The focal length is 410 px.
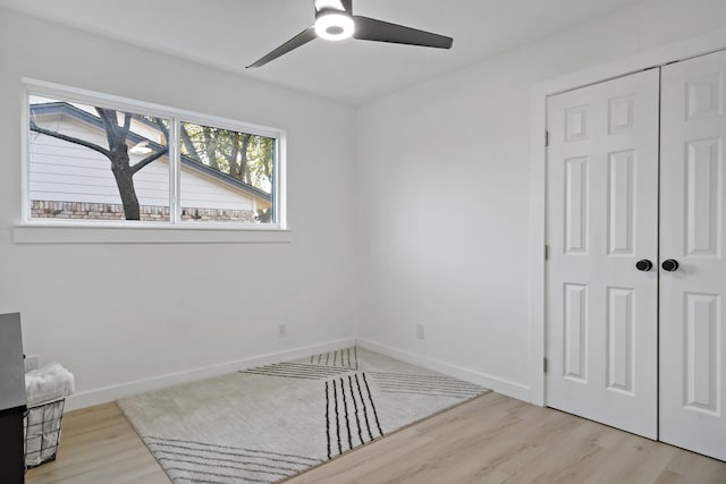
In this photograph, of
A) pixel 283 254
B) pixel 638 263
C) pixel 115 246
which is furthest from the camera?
pixel 283 254

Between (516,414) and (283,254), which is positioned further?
(283,254)

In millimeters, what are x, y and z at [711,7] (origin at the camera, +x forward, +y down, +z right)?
(2094, -1205, 1791)

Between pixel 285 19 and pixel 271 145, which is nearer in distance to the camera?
pixel 285 19

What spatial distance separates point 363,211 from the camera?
4215 millimetres

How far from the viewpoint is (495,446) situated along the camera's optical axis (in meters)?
2.26

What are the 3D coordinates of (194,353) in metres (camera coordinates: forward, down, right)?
(3.21, 0.87, -1.33)

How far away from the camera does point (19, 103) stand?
251cm

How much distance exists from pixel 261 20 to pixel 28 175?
5.84 ft

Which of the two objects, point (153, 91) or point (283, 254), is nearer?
point (153, 91)

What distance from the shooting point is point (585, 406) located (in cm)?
257

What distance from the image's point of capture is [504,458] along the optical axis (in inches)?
83.9

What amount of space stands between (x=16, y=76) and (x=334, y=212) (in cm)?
255

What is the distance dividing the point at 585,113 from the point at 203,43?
2589 millimetres

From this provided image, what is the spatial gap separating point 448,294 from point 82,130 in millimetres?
2977

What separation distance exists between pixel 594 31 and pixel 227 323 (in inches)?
131

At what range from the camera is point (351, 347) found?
4.20 meters

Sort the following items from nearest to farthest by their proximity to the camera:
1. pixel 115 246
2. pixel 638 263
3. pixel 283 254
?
pixel 638 263, pixel 115 246, pixel 283 254

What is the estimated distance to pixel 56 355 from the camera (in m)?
2.61

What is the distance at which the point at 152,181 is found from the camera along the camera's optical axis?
123 inches

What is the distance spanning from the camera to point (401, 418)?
8.43ft

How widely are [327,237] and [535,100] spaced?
220 centimetres

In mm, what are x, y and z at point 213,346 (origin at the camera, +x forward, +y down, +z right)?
(3307, 846, -1209)
